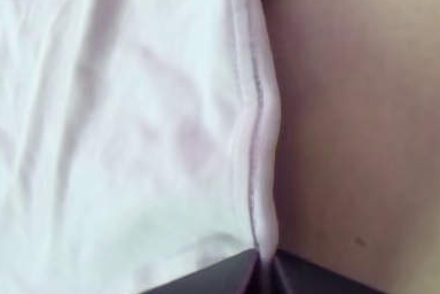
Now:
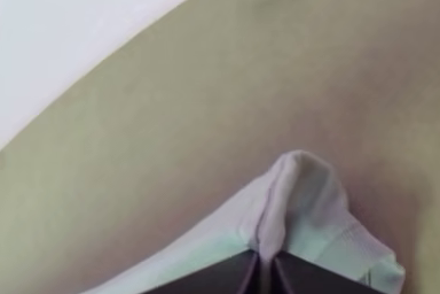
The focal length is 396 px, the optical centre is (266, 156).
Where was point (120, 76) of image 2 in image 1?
out of view
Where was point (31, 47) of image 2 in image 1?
out of view
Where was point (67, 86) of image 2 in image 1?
out of view
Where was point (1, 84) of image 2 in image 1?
out of view
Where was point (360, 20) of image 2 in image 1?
out of view
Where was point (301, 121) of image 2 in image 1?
out of view
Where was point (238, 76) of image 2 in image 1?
out of view
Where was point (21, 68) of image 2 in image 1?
out of view
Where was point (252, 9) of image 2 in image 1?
out of view
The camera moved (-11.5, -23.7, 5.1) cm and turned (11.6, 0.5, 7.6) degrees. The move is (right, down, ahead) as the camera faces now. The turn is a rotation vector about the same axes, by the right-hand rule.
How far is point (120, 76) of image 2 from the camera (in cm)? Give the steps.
Match in image 1: out of view, so can't triangulate
Depth ≈ 25.9 cm
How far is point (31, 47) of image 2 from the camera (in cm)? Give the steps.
Match in image 1: out of view, so can't triangulate
Depth ≈ 25.5 cm
